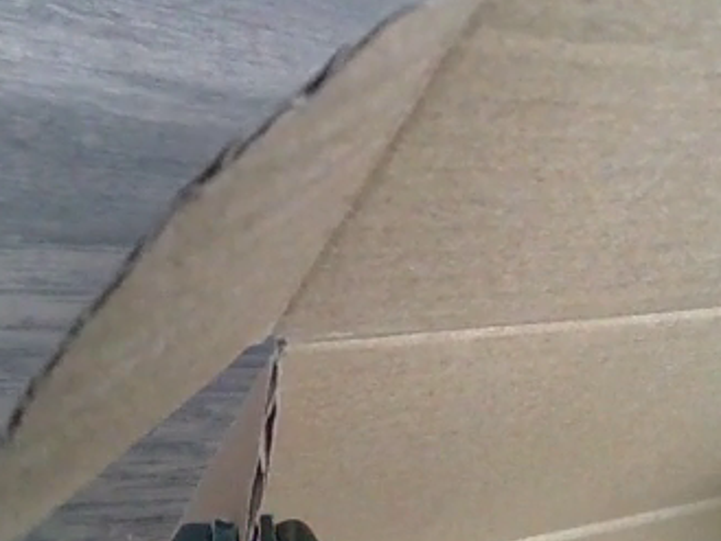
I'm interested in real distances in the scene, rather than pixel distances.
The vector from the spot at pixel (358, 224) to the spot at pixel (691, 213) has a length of 4.9 cm.
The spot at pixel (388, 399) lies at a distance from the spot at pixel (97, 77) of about 18.9 cm.
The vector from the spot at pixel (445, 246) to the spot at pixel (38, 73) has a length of 20.1 cm.
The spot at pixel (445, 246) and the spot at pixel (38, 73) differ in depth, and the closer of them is the spot at pixel (445, 246).
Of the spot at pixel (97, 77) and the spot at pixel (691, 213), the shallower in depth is the spot at pixel (691, 213).
